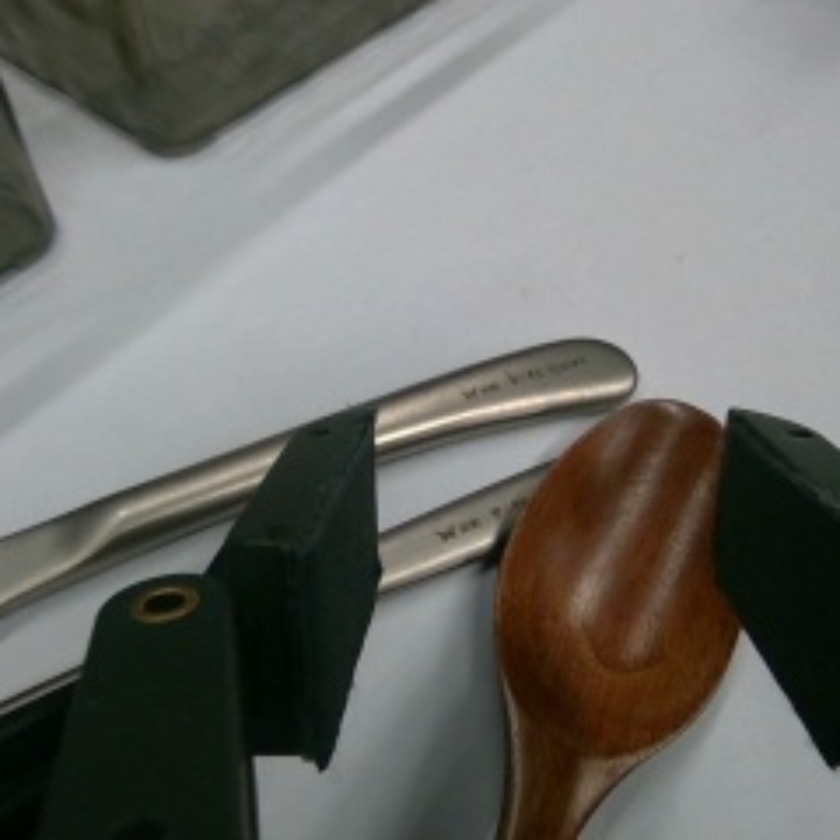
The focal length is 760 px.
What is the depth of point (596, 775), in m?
0.109
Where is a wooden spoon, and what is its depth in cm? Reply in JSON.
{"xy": [614, 621], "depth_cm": 11.0}
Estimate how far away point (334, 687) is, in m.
0.074
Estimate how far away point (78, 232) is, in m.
0.172
